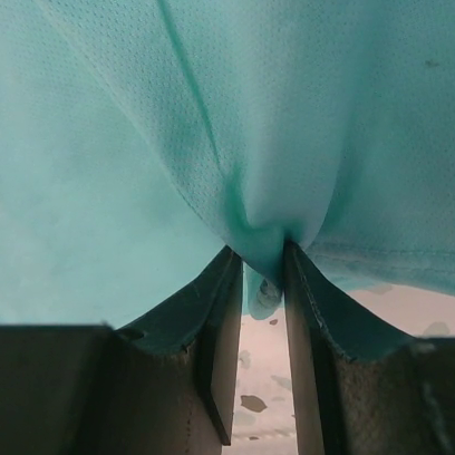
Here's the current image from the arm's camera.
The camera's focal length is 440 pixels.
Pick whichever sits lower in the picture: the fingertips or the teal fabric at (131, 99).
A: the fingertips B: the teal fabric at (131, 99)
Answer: A
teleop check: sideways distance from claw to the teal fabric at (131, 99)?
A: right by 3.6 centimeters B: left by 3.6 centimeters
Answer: B
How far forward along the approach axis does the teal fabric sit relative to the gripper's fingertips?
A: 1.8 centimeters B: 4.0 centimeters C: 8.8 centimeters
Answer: A
